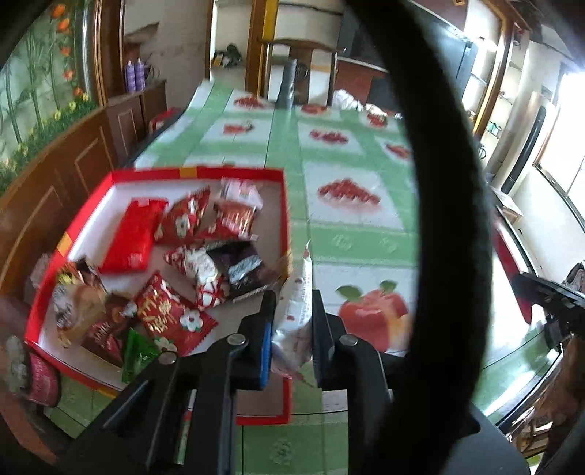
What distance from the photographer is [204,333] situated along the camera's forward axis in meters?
0.16

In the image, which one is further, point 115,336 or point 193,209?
point 193,209

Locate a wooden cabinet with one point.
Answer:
(66, 172)

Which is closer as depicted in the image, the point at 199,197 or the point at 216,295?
the point at 216,295

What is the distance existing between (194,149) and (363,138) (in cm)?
37.9

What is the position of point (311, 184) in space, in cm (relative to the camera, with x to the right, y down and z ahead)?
(3.0, -8.1, 31.4)

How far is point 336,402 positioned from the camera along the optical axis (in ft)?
0.46

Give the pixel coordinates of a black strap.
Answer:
(450, 183)

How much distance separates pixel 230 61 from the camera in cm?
106.8

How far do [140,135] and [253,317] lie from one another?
1552mm

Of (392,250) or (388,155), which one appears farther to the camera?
(388,155)

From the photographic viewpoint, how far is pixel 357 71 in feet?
4.15

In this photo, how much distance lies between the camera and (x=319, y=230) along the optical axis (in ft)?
0.84

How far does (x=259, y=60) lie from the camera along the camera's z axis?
1.08 m

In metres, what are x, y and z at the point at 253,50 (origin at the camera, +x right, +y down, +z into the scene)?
(-0.232, -1.205, 1.029)

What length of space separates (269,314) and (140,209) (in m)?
0.21

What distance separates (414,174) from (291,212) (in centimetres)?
30.1

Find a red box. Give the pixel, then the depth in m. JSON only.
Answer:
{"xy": [197, 172], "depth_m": 0.266}

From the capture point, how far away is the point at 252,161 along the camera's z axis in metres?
0.34

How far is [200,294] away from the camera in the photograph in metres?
0.16
